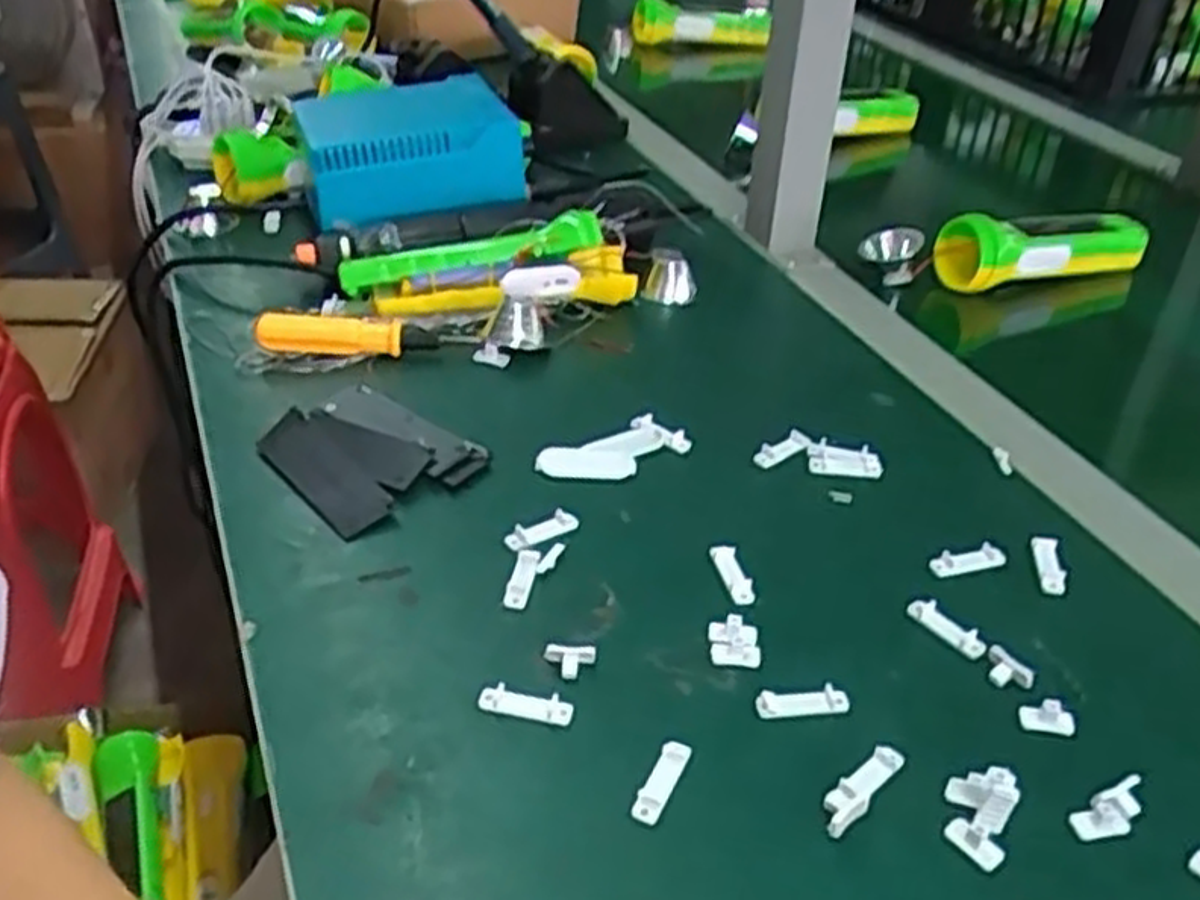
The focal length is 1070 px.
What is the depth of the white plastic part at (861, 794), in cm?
39.4
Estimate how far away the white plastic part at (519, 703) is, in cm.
42.0
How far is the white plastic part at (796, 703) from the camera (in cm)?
42.6
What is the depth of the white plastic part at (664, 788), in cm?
39.4
